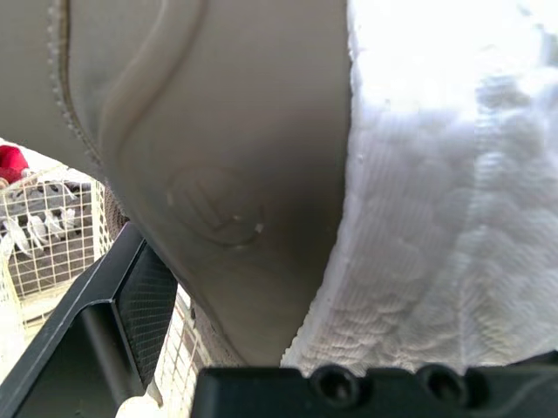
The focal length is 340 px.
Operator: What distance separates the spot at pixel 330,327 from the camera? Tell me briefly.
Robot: The spot at pixel 330,327 has a depth from the camera of 0.077 m.
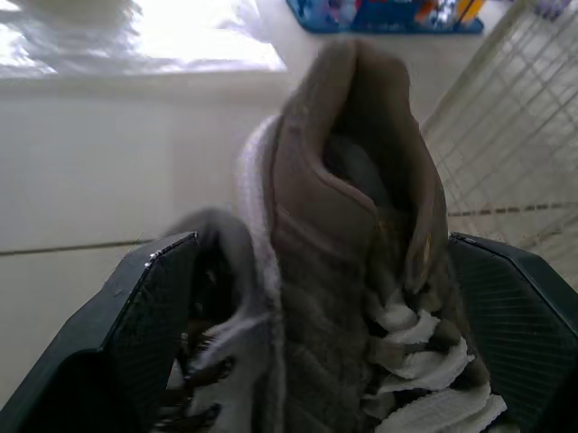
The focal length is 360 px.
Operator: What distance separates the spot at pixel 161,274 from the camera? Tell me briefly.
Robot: The spot at pixel 161,274 has a depth from the camera of 0.075 m.
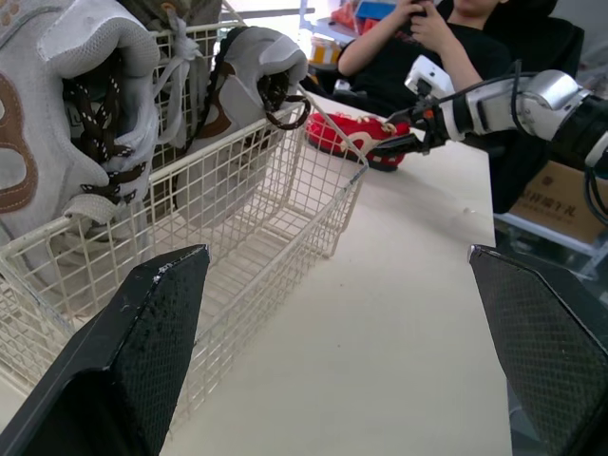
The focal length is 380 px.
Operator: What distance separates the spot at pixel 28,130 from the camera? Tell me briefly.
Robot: The spot at pixel 28,130 has a depth from the camera of 0.136 m.
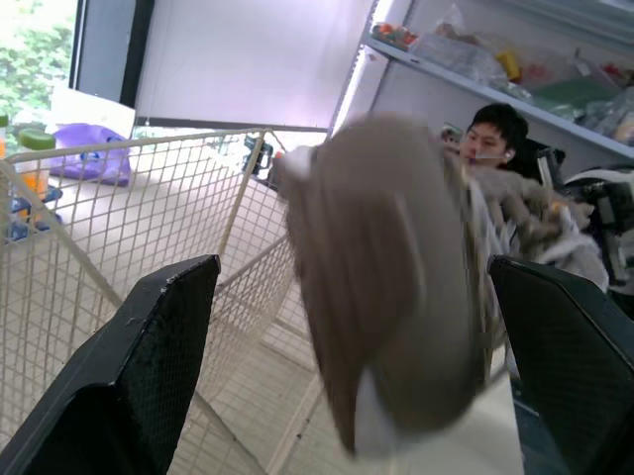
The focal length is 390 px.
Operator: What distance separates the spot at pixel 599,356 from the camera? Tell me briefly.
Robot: The spot at pixel 599,356 has a depth from the camera of 0.062 m.
